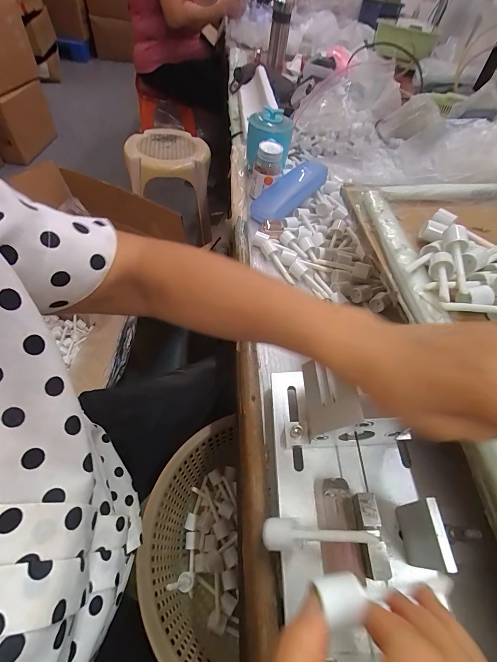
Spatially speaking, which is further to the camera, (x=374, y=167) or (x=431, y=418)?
(x=374, y=167)

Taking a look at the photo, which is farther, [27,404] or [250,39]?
[250,39]

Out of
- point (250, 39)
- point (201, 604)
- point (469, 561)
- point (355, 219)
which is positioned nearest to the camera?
point (469, 561)

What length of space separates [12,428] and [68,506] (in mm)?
53

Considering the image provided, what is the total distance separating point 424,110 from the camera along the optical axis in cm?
54.0

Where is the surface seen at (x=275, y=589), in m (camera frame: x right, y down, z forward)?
(0.020, 0.189, 0.228)

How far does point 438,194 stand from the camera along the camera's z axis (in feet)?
1.28

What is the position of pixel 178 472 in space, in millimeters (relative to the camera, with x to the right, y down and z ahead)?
(-98, 197, 434)

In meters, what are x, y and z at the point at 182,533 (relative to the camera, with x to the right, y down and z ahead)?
(-0.100, 0.305, 0.471)

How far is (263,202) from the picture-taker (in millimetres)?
520

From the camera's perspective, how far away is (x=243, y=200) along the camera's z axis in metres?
0.55

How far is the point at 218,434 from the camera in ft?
1.55

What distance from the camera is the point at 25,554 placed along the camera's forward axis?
0.507ft

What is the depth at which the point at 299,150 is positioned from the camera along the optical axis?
26.14 inches

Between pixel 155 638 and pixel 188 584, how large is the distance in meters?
0.10

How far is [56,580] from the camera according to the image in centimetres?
15.8

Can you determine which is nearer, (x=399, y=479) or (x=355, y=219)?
(x=399, y=479)

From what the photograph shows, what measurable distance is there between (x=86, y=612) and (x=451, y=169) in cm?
62.3

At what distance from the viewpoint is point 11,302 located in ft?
0.54

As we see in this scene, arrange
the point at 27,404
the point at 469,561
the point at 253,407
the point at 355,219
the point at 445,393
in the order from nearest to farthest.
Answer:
the point at 445,393 < the point at 27,404 < the point at 469,561 < the point at 253,407 < the point at 355,219

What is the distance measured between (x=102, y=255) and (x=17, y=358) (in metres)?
0.09

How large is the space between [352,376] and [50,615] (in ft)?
0.63

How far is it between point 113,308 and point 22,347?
0.09m
